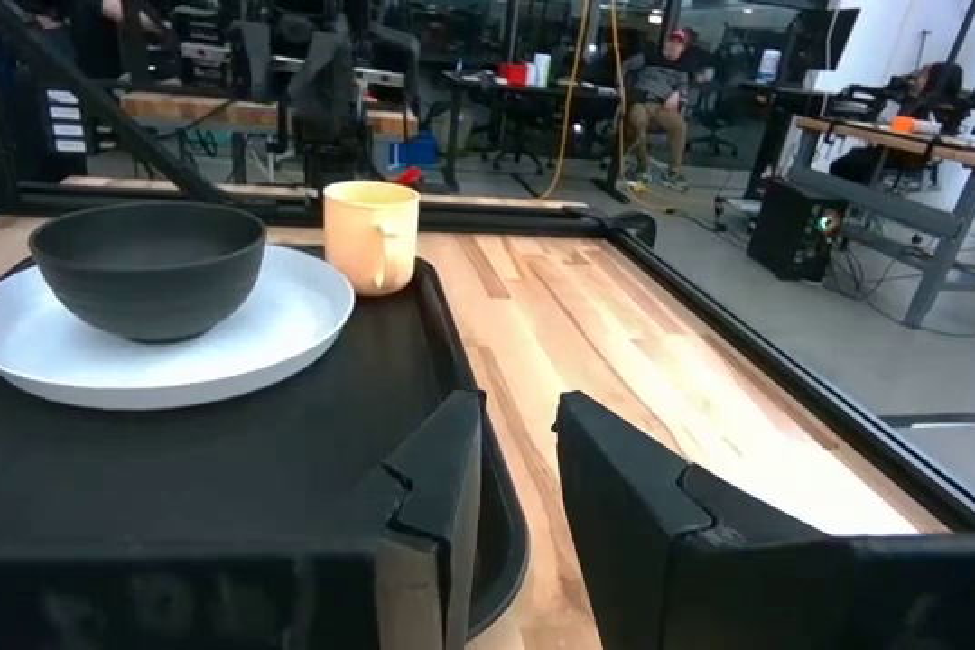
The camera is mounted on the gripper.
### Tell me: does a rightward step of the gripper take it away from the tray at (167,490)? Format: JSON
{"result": true}

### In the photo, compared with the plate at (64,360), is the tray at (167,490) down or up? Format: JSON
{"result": "down"}

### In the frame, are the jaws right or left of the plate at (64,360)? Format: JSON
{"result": "right"}

